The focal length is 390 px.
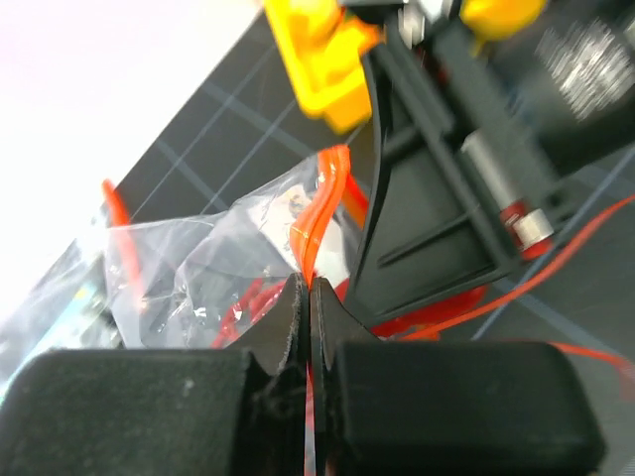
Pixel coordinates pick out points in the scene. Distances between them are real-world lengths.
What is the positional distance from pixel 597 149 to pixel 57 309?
58.8 centimetres

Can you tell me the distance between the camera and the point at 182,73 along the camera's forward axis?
1.890 ft

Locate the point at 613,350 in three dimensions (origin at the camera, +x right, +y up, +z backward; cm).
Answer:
(18.6, -7.0, -24.3)

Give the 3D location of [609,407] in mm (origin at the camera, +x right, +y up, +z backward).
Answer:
(176, -101, -233)

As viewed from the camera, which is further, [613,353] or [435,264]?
[613,353]

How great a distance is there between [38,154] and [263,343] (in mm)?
580

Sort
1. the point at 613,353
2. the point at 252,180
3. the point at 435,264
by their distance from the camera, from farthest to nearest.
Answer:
the point at 252,180 → the point at 613,353 → the point at 435,264

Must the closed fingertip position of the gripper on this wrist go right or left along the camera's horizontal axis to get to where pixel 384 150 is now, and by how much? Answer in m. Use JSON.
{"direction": "right", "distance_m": 0.029}

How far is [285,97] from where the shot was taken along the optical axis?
47.8cm

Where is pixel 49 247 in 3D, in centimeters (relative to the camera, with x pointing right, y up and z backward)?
(-40.6, -1.1, -58.0)

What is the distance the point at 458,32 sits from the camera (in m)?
0.128

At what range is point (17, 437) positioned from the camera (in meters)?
0.030

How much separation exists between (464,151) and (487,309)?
0.603ft

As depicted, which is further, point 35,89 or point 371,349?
point 35,89

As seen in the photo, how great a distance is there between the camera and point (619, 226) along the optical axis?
26.5 cm

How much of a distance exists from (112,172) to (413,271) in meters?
0.567

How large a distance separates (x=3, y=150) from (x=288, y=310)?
56.3 centimetres

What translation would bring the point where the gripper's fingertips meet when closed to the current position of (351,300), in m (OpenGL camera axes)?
(0.018, -0.009, -0.027)

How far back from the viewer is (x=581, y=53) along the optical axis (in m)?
0.119

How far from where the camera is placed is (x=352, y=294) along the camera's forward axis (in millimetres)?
175

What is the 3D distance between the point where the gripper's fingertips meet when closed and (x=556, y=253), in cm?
21.7

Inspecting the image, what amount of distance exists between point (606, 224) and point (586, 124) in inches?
7.42

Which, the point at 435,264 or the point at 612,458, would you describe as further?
the point at 435,264

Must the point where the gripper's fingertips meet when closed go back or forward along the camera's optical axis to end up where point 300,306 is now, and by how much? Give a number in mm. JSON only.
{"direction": "back", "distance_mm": 36}

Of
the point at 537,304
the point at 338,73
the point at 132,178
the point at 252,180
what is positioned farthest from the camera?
the point at 132,178

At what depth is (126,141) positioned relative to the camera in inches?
22.74

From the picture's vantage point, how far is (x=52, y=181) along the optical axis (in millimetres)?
544
